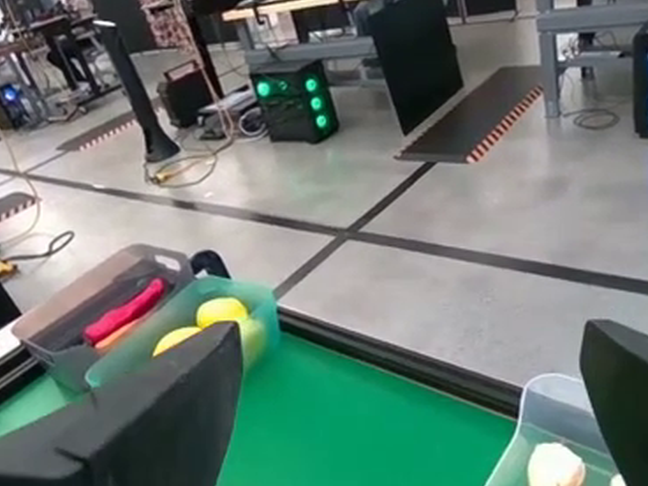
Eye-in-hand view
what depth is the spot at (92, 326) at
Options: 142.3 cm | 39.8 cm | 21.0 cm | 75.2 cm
75.2 cm
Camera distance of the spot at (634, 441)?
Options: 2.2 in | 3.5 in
3.5 in
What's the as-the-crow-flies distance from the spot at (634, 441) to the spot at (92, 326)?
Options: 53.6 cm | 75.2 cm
75.2 cm
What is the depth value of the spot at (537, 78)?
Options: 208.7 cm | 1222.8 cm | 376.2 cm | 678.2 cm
376.2 cm
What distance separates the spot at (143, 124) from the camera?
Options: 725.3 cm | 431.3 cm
431.3 cm
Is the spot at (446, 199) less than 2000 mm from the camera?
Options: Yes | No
No
